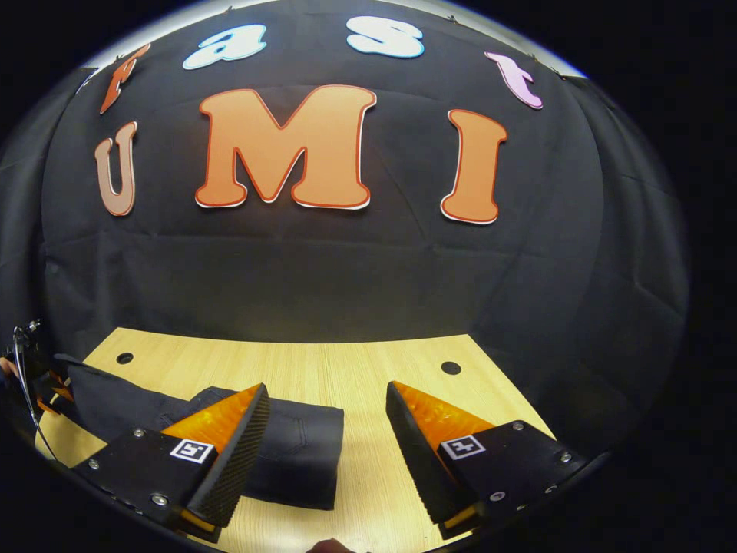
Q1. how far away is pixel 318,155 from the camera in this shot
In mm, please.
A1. 418mm.

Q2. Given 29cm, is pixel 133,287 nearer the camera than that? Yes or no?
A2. No.

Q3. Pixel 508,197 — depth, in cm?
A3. 53cm.

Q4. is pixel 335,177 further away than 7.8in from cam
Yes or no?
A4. Yes.

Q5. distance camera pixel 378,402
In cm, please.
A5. 45cm.

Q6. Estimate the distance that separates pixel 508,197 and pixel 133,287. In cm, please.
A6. 105cm.

